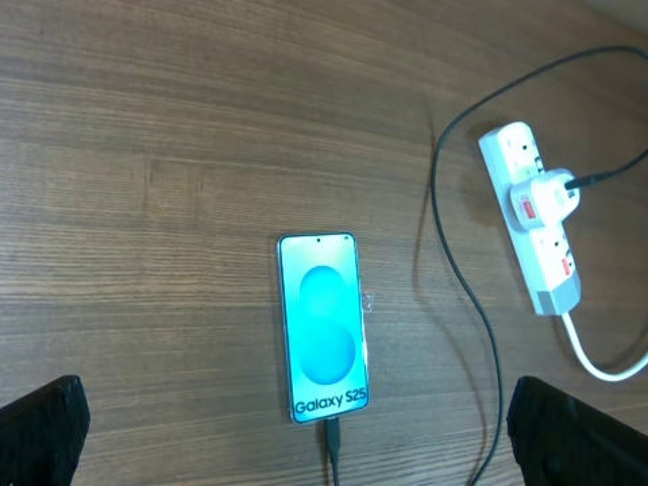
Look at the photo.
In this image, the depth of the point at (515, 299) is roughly 19 in.
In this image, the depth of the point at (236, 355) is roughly 13 in.
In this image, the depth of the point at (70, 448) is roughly 3 in.
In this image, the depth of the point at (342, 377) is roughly 14 in.
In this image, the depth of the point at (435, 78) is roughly 18 in.
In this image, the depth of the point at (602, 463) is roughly 3 in.
